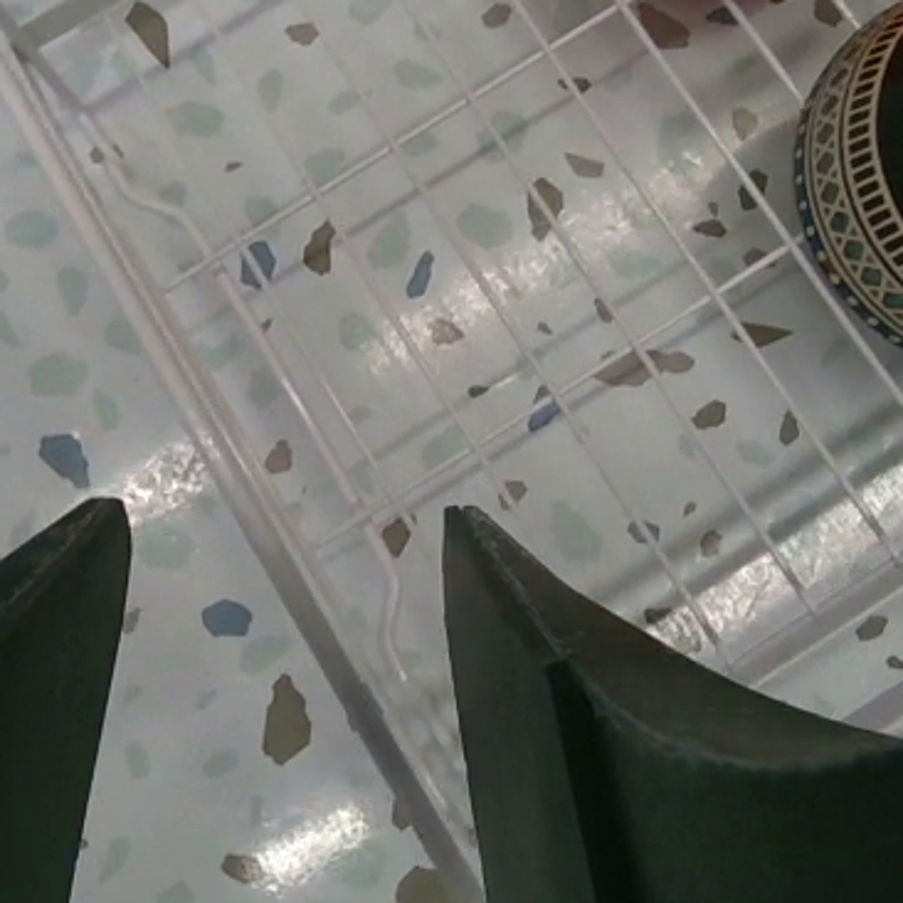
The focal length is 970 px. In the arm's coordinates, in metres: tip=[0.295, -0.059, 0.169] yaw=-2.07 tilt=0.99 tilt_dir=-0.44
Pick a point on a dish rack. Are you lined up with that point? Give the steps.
Dish rack: pixel (428, 183)
Going straight down, the gripper lands at: (351, 512)
Offset right in the picture ≈ 0.026 m
Offset up in the picture ≈ 0.107 m
Picture right, in the arm's axes = (cos(yaw), sin(yaw)) = (cos(-2.07), sin(-2.07)) = (-0.479, -0.878)
Picture up, in the arm's axes = (-sin(yaw), cos(yaw)) = (0.878, -0.479)
Move = offset right × picture right + offset up × picture up = 0.026 × (-0.479, -0.878) + 0.107 × (0.878, -0.479) = (0.081, -0.074) m
New position = tip + move = (0.295, -0.059) + (0.081, -0.074) = (0.376, -0.133) m
Length of the move = √(0.081² + (-0.074)²) = 0.110 m
Lined up (within 0.02 m)? 0.110 ≥ 0.02, so no
